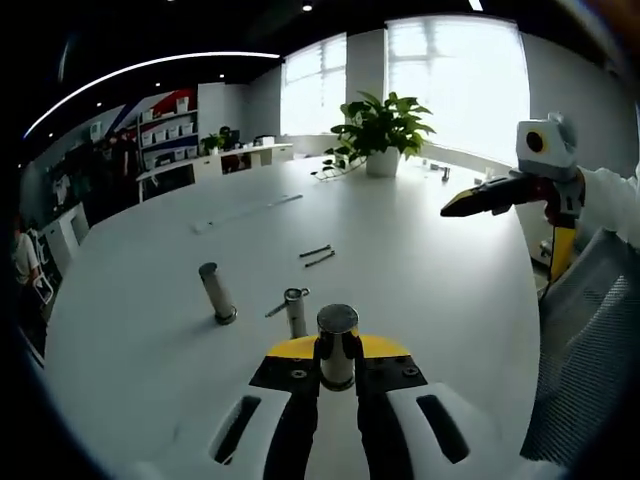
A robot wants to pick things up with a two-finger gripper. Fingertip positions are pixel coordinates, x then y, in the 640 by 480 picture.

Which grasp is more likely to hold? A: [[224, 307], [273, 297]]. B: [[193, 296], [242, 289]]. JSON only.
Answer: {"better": "B", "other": "finger_hits_object"}

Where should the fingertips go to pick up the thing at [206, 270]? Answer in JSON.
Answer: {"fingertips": [[198, 301], [236, 286]]}

